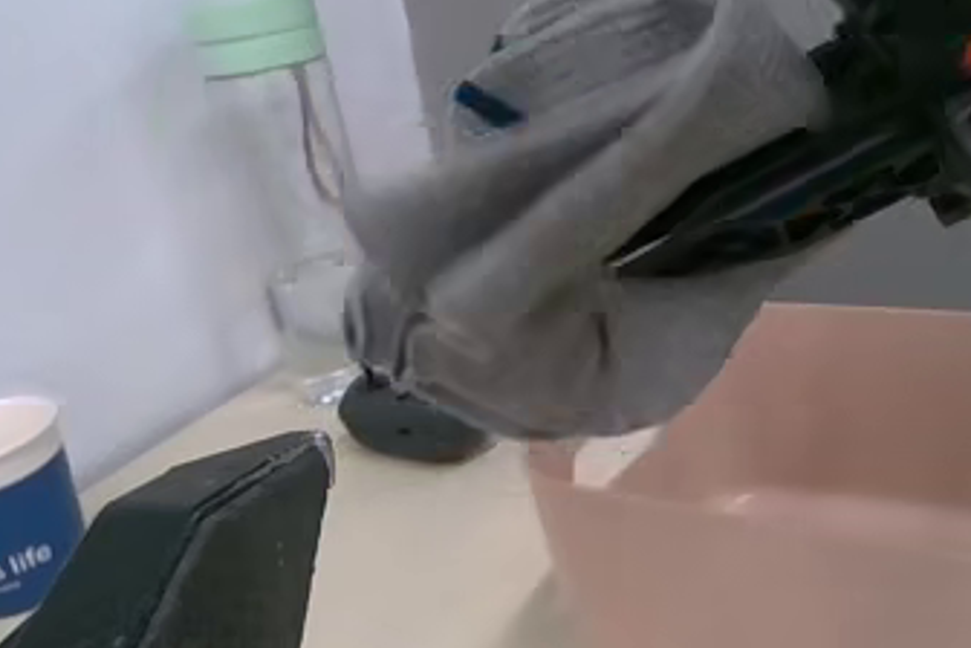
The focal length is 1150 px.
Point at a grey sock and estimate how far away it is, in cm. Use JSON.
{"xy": [642, 67], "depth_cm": 22.0}
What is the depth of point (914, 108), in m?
0.224
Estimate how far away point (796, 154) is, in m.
0.234
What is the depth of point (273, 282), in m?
0.720
